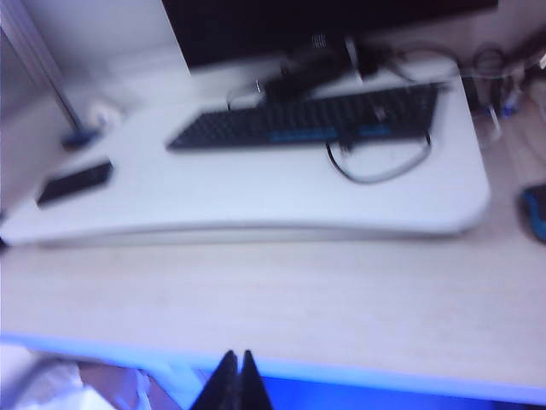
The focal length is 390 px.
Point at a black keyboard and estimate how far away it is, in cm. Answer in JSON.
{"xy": [395, 113], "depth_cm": 53.8}
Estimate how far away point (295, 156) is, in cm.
56.2
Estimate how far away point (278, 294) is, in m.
0.442
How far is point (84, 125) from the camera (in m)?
1.070
